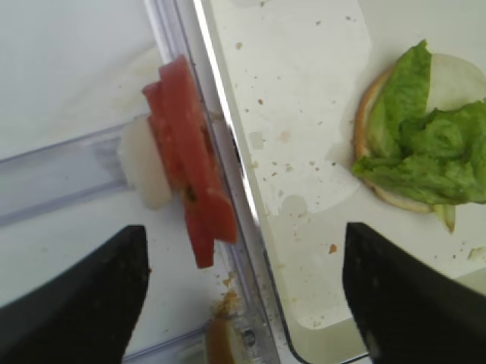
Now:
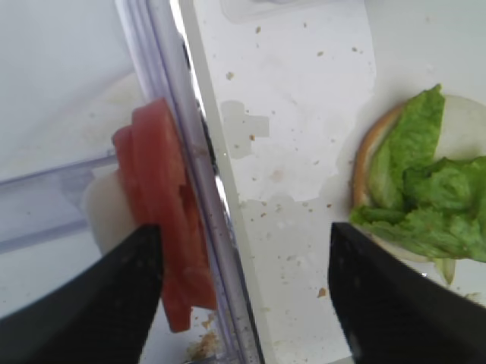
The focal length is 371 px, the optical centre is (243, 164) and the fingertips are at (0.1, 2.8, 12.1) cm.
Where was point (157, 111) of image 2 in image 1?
[180, 65]
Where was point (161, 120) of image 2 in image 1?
[184, 71]
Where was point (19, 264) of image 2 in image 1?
[57, 225]
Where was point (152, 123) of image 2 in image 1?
[177, 73]
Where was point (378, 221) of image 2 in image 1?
[378, 166]
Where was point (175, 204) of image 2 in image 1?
[199, 137]
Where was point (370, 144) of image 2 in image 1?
[368, 101]
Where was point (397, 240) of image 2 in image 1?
[397, 185]
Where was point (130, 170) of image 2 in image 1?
[160, 113]
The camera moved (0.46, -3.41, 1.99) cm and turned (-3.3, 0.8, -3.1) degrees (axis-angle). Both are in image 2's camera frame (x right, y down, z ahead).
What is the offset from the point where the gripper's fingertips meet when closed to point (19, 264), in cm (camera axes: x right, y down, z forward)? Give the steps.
In image 1: (57, 225)
Lens distortion: small
With the camera's turn undone = (57, 225) rotated by (3.3, -0.8, 3.1) degrees = (49, 193)
Shift in y = 193 − 264 = -71 px
Pixels from centre = 193 − 164 = 29 px
Depth = (focal length × move down − pixels from centre × move ahead) ÷ shift = (371 × (-3.41) − 29 × 1.99) ÷ (-71) = (-1265.11 − 57.71) ÷ (-71) = -1322.82 ÷ (-71) = 18.6 cm
Right of the camera = (x − centre x) × depth ÷ focal length = (19 − 243) × 18.6 ÷ 371 = -11.2 cm
Down from the camera = (y − centre y) × depth ÷ focal length = (264 − 164) × 18.6 ÷ 371 = 5.0 cm
Offset = (right, down, depth) − fingertips = (-11.2, 5.0, 18.6) − (0.1, 2.8, 12.1) = (-11.3, 2.2, 6.5) cm
Between the fingers? no
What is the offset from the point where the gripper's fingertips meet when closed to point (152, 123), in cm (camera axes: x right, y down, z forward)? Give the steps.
In image 1: (177, 73)
Lens distortion: small
With the camera's turn undone = (177, 73) rotated by (3.3, -0.8, 3.1) degrees = (176, 46)
Shift in y = 46 − 123 = -77 px
Pixels from centre = 46 − 164 = -118 px
Depth = (focal length × move down − pixels from centre × move ahead) ÷ shift = (371 × (-3.41) − (-118) × 1.99) ÷ (-77) = (-1265.11 − (-234.82)) ÷ (-77) = -1030.29 ÷ (-77) = 13.4 cm
Right of the camera = (x − centre x) × depth ÷ focal length = (152 − 243) × 13.4 ÷ 371 = -3.3 cm
Down from the camera = (y − centre y) × depth ÷ focal length = (123 − 164) × 13.4 ÷ 371 = -1.5 cm
Offset = (right, down, depth) − fingertips = (-3.3, -1.5, 13.4) − (0.1, 2.8, 12.1) = (-3.4, -4.3, 1.3) cm
Between the fingers? no
